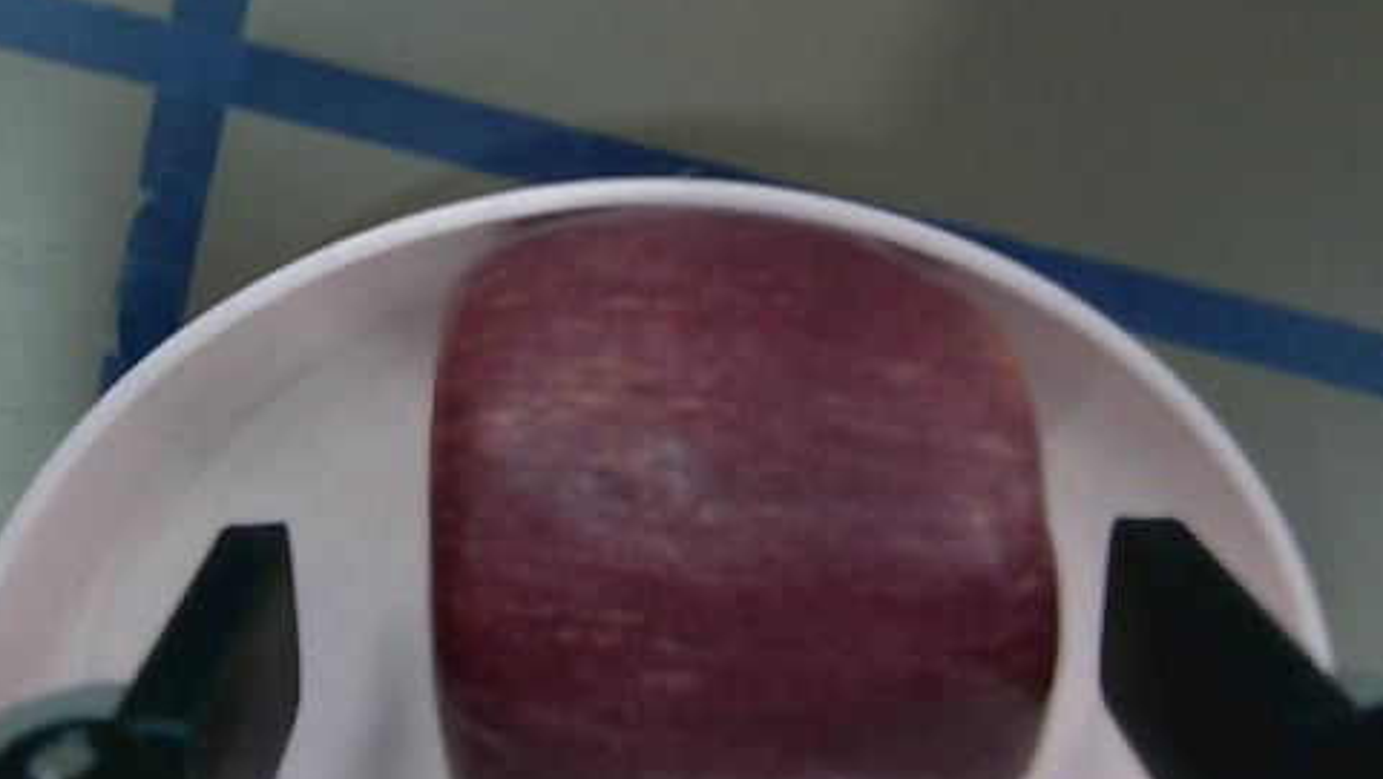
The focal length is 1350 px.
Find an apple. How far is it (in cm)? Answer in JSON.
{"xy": [743, 556], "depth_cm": 12.3}
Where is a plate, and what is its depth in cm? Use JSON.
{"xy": [283, 412], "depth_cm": 19.0}
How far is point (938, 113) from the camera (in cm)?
19.0
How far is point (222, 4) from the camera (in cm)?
18.4
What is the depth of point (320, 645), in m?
0.207
